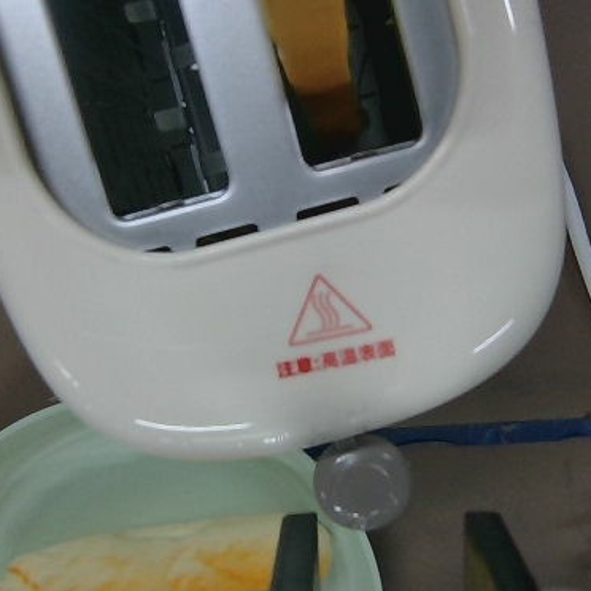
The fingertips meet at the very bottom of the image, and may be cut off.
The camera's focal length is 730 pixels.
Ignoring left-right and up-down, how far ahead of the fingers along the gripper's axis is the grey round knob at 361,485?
0.022 metres
